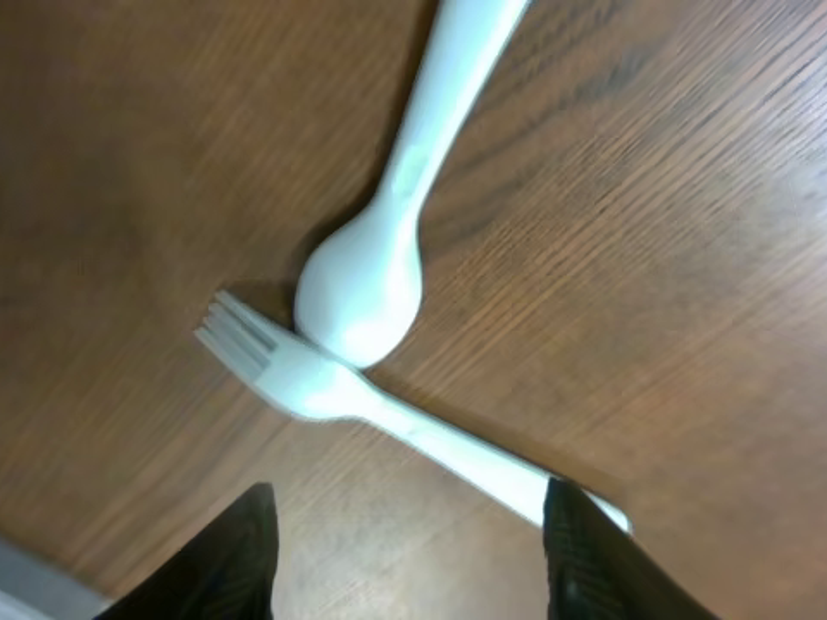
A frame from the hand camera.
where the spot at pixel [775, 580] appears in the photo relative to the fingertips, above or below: Below
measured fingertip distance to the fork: 8 centimetres
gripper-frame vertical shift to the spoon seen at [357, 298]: Up by 1 centimetre
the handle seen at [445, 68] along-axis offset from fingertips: 7 centimetres
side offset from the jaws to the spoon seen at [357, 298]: Left by 1 centimetre
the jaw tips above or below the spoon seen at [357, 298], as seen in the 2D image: Below
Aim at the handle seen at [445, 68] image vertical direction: Up
